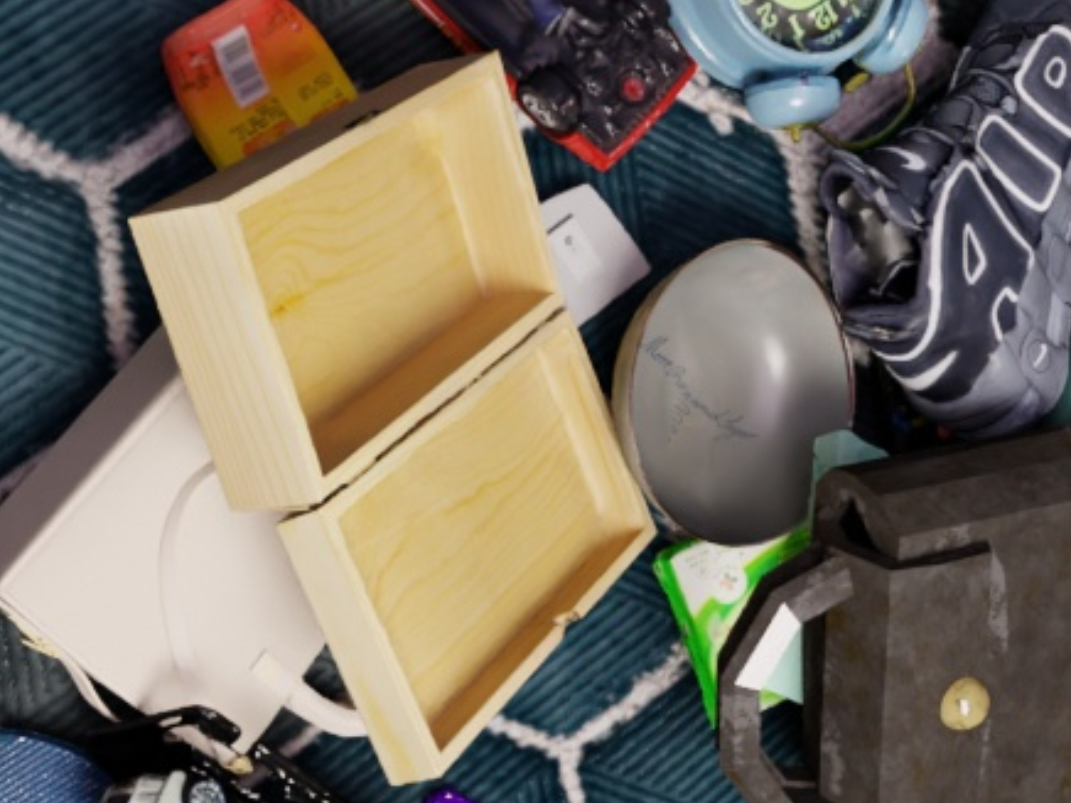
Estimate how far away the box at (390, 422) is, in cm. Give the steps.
Edge pixels: (279, 140), (483, 731)
True span ~ 27.0 cm
Span in the image = sqrt((483 - 279)**2 + (731 - 140)**2) = 625 px
Focal length ~ 2250 px
Depth = focal length * true span / span in the image = 2250 * 27.0 / 625 = 97.2 cm
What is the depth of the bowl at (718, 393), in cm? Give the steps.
Edge pixels: (732, 239), (732, 547)
True span ~ 15.0 cm
Span in the image = 547 - 239 = 308 px
Depth = focal length * true span / span in the image = 2250 * 15.0 / 308 = 109.6 cm
